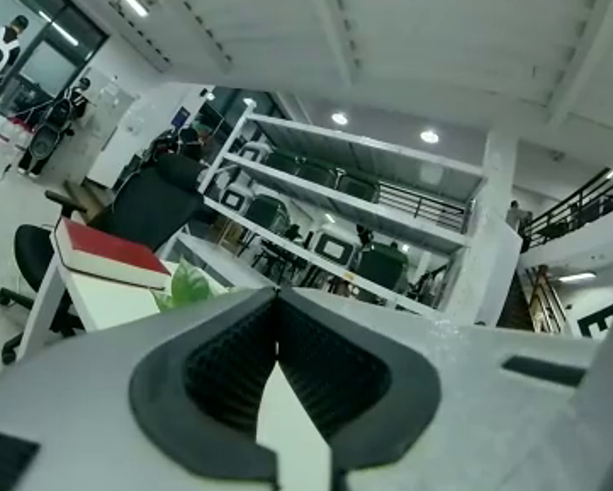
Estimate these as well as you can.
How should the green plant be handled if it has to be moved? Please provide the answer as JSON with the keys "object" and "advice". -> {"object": "green plant", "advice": "Support it from its base, move it slowly, and avoid squeezing or pulling the leaves."}
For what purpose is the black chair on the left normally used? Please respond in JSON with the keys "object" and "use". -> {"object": "black chair", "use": "Providing a seat for a person, typically while working at a desk."}
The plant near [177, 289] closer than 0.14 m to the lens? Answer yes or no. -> no
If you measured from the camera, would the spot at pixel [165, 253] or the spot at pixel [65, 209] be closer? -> the spot at pixel [65, 209]
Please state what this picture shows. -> The picture shows a tilted view of an indoor workspace with a dark gripper in the foreground, a red-topped object, a green plant, black chairs and a white shelving rack.
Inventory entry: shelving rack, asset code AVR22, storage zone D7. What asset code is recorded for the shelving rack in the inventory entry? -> The asset code is AVR22.
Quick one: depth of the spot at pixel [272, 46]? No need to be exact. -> approx. 2.2 m
